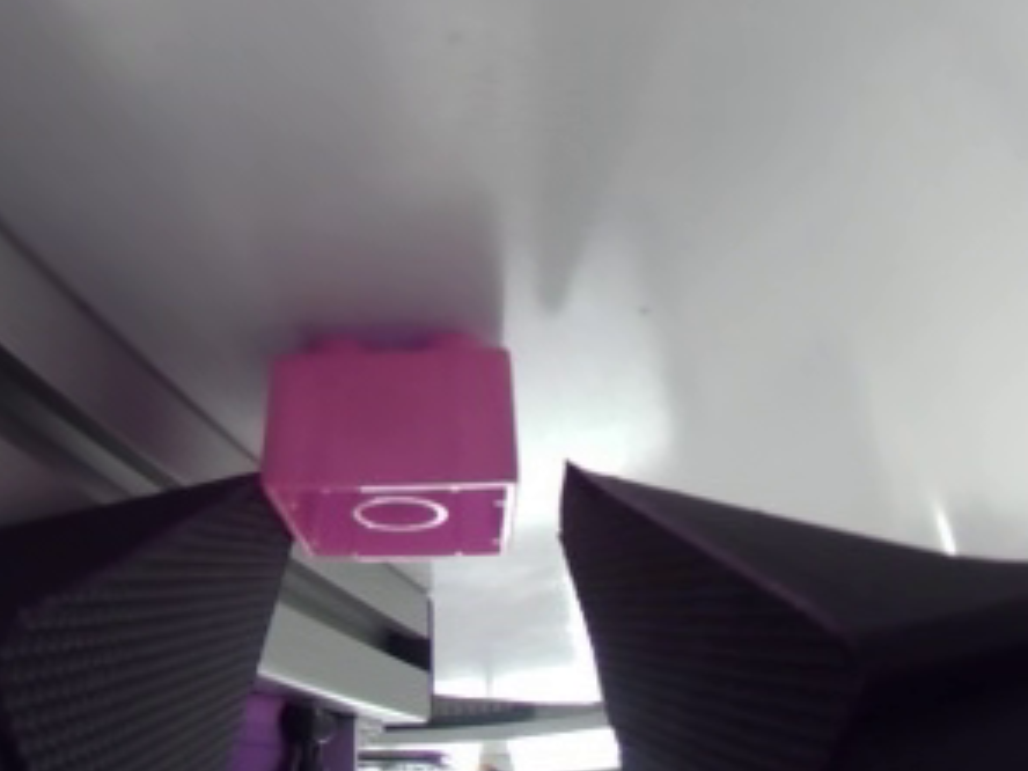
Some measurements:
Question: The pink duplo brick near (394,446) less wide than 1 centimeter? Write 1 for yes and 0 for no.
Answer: 0

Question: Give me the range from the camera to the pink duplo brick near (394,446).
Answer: 10.6 centimeters

